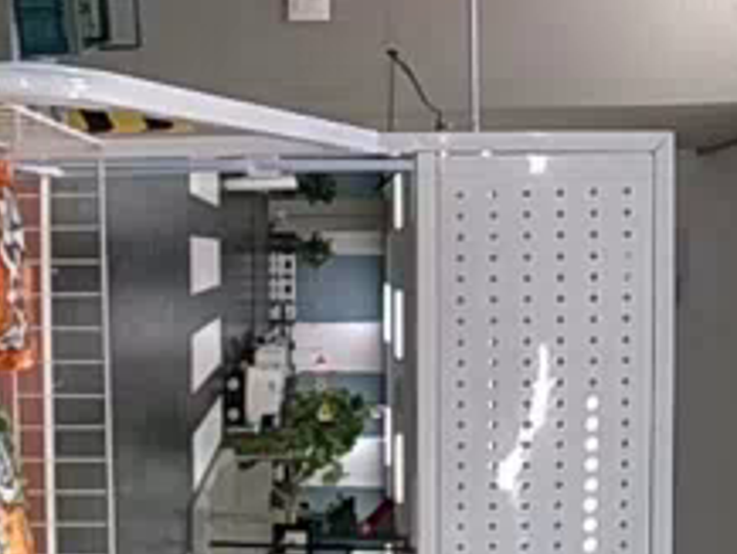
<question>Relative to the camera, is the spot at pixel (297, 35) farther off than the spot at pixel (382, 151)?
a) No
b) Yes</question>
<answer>b)</answer>
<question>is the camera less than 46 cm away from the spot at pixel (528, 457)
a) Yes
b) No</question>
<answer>b)</answer>
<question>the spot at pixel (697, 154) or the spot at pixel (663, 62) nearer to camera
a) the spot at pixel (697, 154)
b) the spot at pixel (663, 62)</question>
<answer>b)</answer>
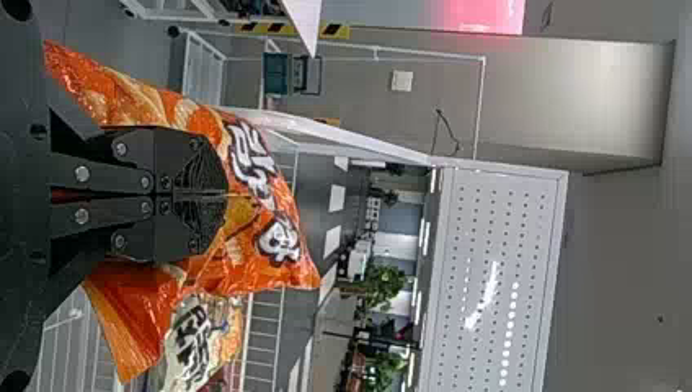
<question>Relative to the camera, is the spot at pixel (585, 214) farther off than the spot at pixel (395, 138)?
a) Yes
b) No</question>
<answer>a)</answer>
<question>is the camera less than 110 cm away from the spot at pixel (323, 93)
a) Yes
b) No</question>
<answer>b)</answer>
